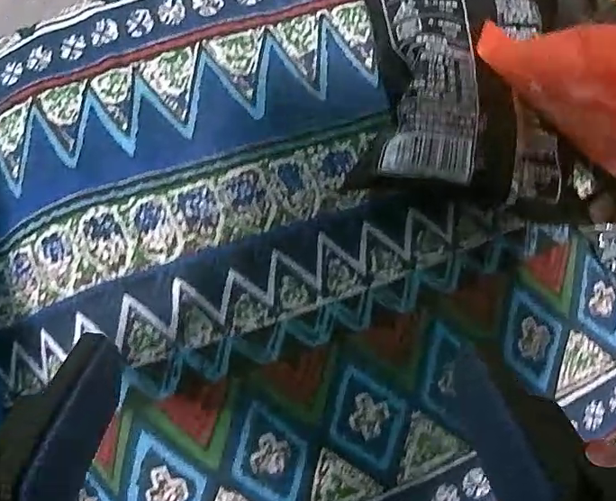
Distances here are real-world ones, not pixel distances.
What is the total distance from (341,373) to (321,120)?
0.303 feet

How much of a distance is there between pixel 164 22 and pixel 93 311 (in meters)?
0.11

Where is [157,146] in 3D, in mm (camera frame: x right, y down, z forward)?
(-54, -37, 190)

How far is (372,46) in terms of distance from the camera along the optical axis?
0.678 feet

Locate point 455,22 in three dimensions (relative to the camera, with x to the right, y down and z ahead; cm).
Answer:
(5.1, -7.6, 17.2)

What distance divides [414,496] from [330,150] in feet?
0.43

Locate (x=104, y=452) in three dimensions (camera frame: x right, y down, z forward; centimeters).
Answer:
(-6.7, 7.0, 16.9)

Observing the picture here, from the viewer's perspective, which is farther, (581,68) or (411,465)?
(411,465)

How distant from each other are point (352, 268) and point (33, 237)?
0.11 meters

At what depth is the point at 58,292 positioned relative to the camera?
17.7 centimetres

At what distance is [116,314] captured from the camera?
0.17 meters

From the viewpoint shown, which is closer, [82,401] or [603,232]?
[82,401]

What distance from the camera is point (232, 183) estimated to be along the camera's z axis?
0.636 ft

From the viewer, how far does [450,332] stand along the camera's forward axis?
0.641ft

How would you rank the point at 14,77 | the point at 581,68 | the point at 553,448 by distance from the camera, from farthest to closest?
the point at 14,77 → the point at 581,68 → the point at 553,448

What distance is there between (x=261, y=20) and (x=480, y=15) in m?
0.08

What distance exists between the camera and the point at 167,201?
187mm

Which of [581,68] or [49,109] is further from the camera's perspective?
[49,109]

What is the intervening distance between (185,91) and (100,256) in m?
0.07

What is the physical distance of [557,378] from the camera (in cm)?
19.6

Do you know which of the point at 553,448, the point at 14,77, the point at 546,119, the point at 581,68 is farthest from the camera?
the point at 14,77

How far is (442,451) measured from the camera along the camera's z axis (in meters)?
0.19

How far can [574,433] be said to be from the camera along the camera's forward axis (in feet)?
0.27
